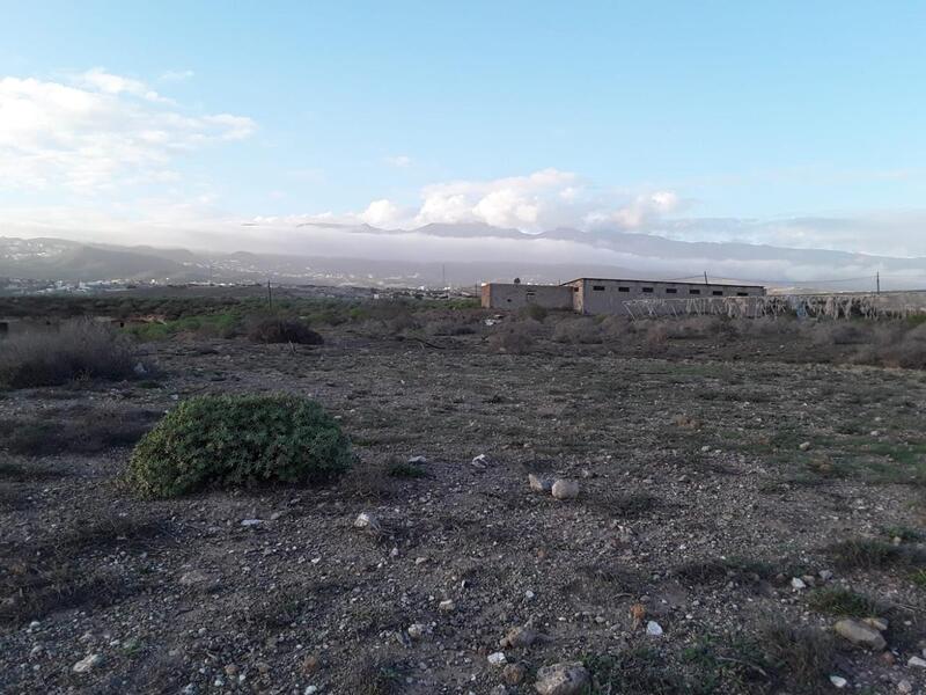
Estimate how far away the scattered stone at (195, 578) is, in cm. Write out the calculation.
Endpoints: (179, 579), (208, 576)
Actual size ≈ 19.0 cm
Apparent size = √((208 - 179)² + (579 - 576)²) = 29 px
Focal length ≈ 710 px
Depth = focal length · actual size / apparent size = 710 · 19.0 / 29 = 465.2 cm
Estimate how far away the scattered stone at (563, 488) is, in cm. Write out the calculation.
Endpoints: (550, 489), (579, 489)
Actual size ≈ 26.1 cm
Apparent size = 579 - 550 = 29 px
Depth = focal length · actual size / apparent size = 710 · 26.1 / 29 = 639.0 cm
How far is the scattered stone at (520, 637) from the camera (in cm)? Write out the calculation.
Endpoints: (500, 641), (545, 637)
Actual size ≈ 24.3 cm
Apparent size = √((545 - 500)² + (641 - 637)²) = 45 px
Depth = focal length · actual size / apparent size = 710 · 24.3 / 45 = 383.4 cm
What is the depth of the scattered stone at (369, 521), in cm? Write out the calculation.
Endpoints: (354, 519), (381, 528)
Actual size ≈ 21.7 cm
Apparent size = √((381 - 354)² + (528 - 519)²) = 28 px
Depth = focal length · actual size / apparent size = 710 · 21.7 / 28 = 550.2 cm
